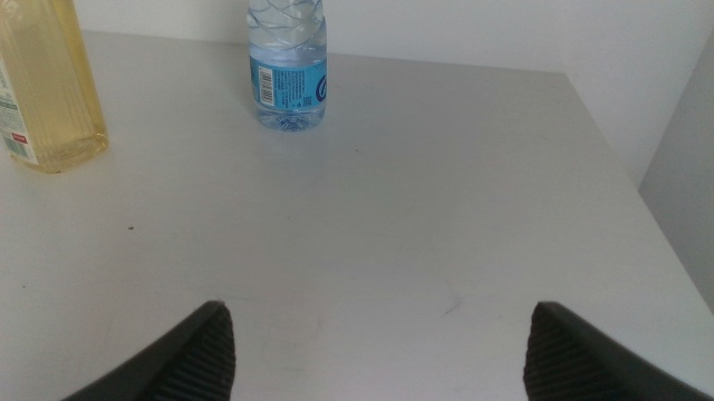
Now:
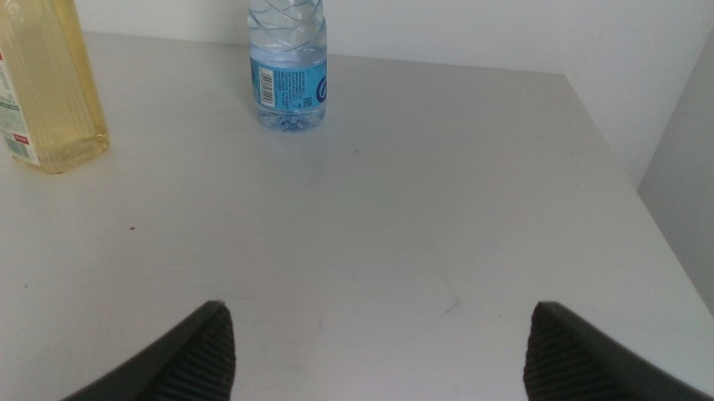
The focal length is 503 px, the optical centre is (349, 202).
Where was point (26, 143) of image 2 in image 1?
[24, 142]
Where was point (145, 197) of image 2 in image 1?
[144, 197]
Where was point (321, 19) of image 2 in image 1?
[321, 18]
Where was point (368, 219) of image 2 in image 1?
[368, 219]
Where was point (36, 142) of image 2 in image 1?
[34, 141]
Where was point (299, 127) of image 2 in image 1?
[299, 126]
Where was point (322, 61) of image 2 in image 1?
[322, 60]
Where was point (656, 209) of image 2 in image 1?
[657, 209]
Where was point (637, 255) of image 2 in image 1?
[638, 255]
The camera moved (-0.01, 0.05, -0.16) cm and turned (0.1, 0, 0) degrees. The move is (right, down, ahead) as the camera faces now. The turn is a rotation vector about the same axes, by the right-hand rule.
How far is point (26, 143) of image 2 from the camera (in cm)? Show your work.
Same point in image 1: (24, 142)
Lens distortion: small
With the camera's turn undone = (24, 142) rotated by (-0.1, 0, 0) degrees = (24, 143)
Disparity in x = 24 - 26 = -2 px, too small to triangulate
Estimated depth ~ 36.8 cm
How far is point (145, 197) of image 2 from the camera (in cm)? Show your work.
Same point in image 1: (144, 197)
Lens distortion: small
With the camera's turn undone = (144, 197) rotated by (-0.1, 0, 0) degrees = (144, 198)
Disparity in x = 144 - 145 = -1 px, too small to triangulate
Estimated depth ~ 37.0 cm
